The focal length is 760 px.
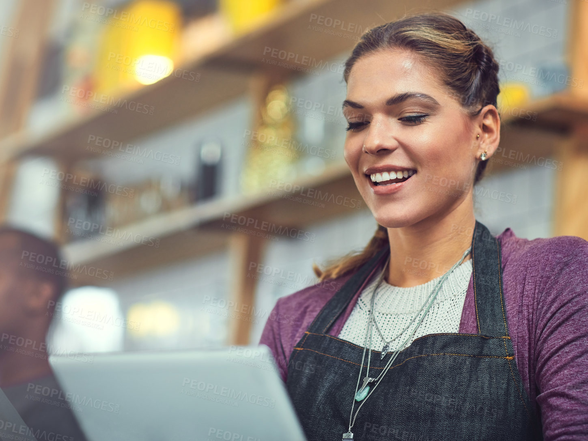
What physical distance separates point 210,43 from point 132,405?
85.7 inches

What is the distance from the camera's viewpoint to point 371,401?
1220 millimetres

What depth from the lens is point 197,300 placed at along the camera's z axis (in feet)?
10.7

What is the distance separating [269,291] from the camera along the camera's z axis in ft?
9.14

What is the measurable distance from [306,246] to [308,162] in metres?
0.46

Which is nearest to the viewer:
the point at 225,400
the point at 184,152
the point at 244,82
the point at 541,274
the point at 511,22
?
the point at 225,400

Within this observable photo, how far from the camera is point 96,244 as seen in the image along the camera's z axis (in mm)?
3204

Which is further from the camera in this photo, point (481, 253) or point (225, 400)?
point (481, 253)

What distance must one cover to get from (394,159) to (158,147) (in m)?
2.43

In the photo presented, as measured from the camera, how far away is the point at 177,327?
3.31 meters

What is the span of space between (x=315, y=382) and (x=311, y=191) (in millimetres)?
1067

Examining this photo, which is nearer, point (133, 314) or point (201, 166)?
point (201, 166)

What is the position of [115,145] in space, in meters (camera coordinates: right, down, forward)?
(-0.84, -0.35, 3.58)

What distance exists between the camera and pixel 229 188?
320 centimetres

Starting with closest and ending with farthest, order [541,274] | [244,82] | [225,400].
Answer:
[225,400] → [541,274] → [244,82]

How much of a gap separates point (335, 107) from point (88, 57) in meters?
1.50

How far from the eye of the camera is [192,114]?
3.27 metres

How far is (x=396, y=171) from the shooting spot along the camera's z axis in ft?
4.27

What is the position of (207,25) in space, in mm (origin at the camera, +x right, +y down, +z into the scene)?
(-343, -773, 3009)

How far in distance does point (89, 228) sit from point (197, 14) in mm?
1062

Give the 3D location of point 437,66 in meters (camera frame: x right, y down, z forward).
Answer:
(0.25, -0.27, 1.31)

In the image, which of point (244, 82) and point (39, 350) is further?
point (244, 82)

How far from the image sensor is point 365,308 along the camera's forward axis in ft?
4.69
